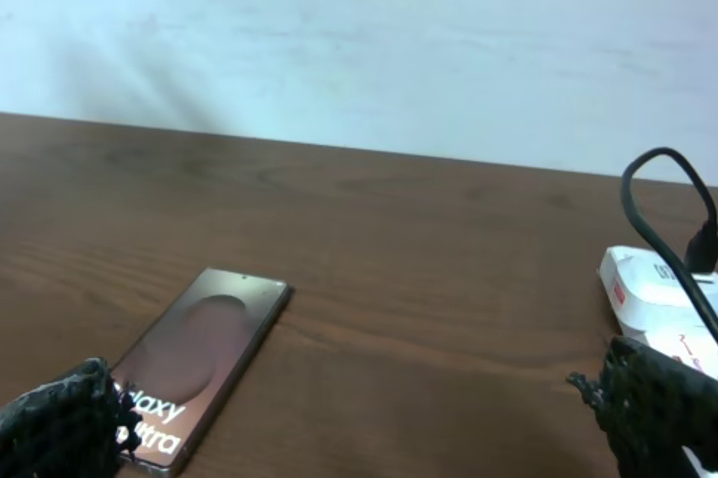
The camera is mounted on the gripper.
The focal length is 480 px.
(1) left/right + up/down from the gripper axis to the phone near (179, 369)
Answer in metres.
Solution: Go 0.105m to the left and 0.141m down.
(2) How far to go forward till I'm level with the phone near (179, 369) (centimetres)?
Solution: 16.3cm more.
